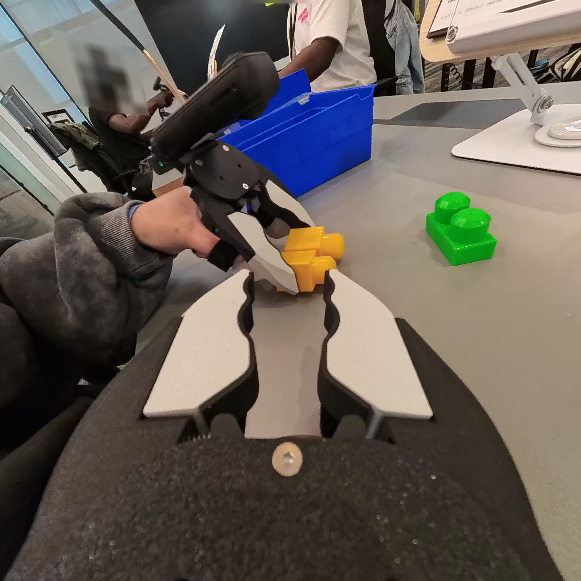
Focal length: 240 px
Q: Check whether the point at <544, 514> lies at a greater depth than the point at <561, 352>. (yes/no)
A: no
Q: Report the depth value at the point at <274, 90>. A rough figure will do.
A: ~17 cm
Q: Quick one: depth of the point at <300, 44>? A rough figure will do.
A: ~106 cm
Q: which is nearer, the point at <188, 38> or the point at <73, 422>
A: the point at <73, 422>
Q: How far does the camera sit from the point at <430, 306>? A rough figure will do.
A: ~20 cm
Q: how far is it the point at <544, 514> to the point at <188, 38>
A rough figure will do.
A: ~429 cm
